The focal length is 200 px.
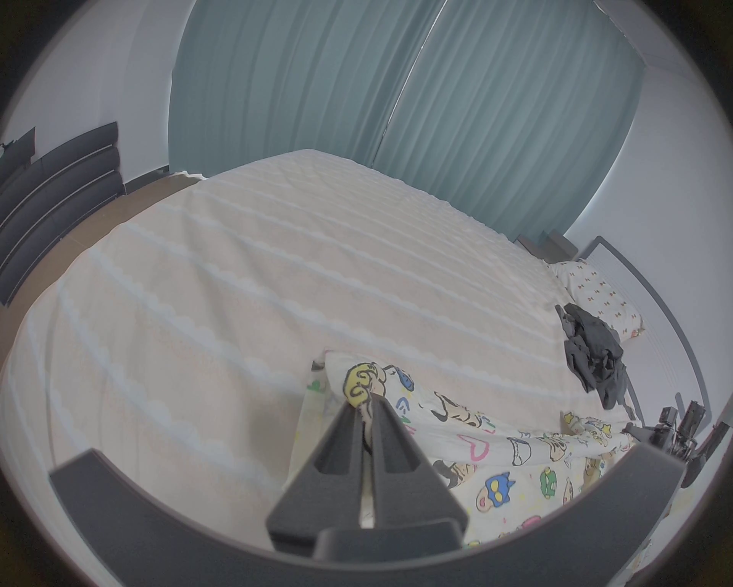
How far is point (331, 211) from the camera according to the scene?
0.401 metres

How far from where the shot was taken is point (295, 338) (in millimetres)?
184

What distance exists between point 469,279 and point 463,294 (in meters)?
0.077

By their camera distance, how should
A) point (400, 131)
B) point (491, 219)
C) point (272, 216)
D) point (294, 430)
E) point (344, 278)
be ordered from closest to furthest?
point (294, 430) < point (344, 278) < point (272, 216) < point (400, 131) < point (491, 219)

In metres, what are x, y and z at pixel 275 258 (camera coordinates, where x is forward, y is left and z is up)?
(0.249, 0.120, 0.047)

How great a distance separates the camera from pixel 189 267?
18.7cm

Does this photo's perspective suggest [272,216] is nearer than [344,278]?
No

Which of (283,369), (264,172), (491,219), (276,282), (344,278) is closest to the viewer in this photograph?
(283,369)

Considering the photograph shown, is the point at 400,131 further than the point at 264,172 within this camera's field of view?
Yes

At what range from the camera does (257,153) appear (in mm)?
1060

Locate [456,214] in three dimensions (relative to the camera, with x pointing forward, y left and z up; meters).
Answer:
(0.842, -0.429, 0.370)

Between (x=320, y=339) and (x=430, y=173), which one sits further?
(x=430, y=173)

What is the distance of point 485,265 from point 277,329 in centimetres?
55.8

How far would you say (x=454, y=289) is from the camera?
0.356m

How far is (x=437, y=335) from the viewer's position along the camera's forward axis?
0.839 ft

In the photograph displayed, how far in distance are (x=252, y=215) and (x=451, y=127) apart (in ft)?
4.049

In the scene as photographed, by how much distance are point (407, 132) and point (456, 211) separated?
564mm

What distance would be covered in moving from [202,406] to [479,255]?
675 millimetres

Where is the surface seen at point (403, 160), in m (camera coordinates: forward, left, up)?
(1.053, -0.230, 0.807)

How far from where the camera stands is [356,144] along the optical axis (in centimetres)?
101.4

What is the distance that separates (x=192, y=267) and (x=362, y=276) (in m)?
0.224

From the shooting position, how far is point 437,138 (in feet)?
3.097

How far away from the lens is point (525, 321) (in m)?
0.386
